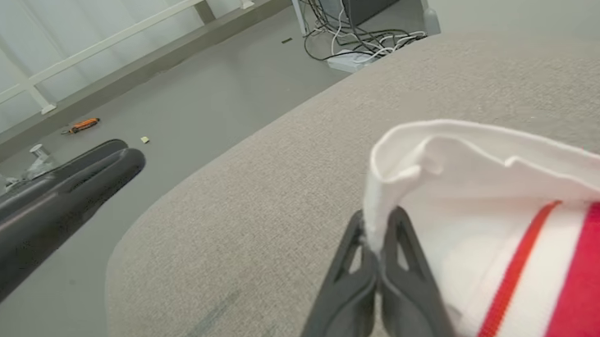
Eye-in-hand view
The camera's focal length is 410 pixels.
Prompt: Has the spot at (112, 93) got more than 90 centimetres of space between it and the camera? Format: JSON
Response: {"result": true}

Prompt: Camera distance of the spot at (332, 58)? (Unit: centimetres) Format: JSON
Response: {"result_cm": 161.9}

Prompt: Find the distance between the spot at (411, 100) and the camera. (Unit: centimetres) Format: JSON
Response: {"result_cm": 37.3}

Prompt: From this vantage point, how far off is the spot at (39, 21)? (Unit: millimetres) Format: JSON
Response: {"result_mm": 2010}

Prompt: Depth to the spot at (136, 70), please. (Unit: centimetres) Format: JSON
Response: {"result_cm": 217.6}

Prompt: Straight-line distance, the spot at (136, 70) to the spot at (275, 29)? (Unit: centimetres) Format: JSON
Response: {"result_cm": 70.9}

